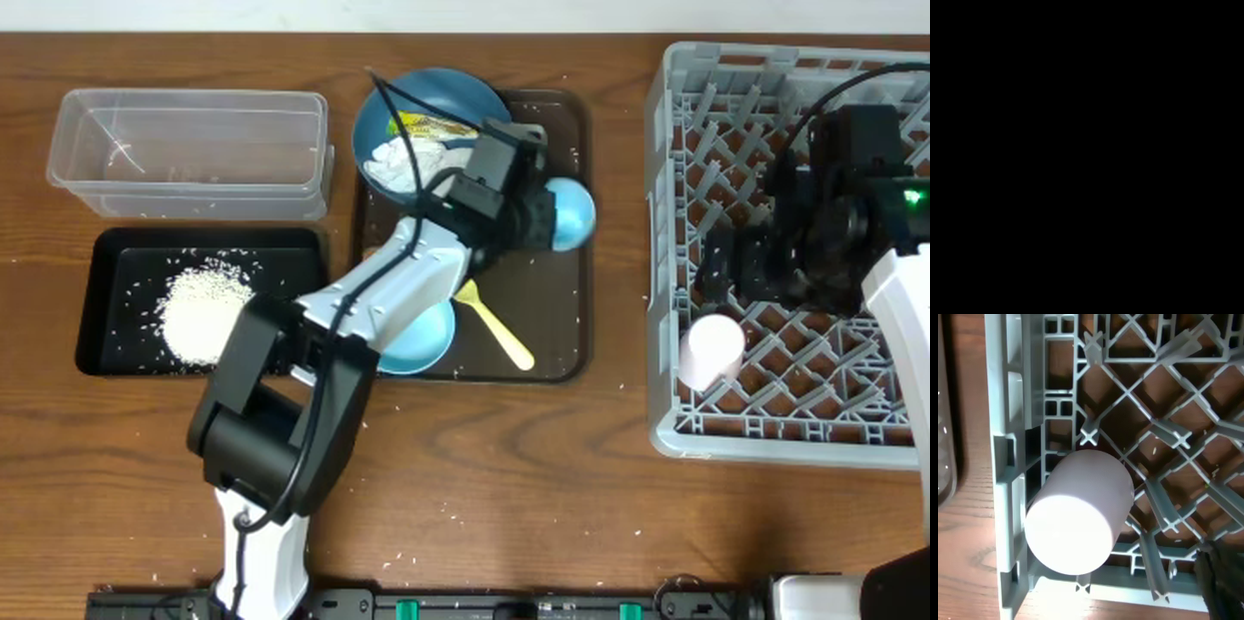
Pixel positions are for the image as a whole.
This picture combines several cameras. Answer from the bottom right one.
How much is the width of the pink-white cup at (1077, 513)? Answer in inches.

Looks like 2.3in.

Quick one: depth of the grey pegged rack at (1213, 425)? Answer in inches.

9.1in.

